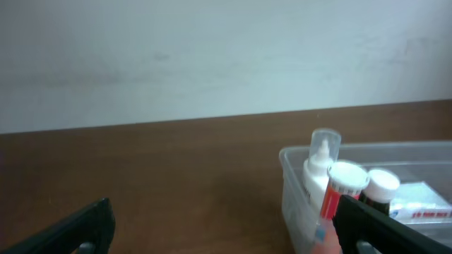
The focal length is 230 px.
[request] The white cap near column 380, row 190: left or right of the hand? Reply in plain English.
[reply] To grasp the white cap near column 380, row 190, the jaws have to slide right.
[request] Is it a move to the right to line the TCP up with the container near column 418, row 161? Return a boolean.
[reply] true
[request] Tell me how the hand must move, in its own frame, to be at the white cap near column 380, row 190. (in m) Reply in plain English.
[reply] The hand-frame displacement from the fingertips to the white cap near column 380, row 190 is 0.154 m right, 0.085 m down and 0.106 m forward.
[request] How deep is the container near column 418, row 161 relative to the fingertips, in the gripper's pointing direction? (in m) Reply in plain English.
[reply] Depth-wise, along the approach, the container near column 418, row 161 lies in front of the fingers by 0.211 m.
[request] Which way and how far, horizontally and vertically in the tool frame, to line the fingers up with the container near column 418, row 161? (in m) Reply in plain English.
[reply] In the gripper's frame, pointing the fingers straight at the container near column 418, row 161 calls for a shift of 0.285 m right and 0.121 m down.
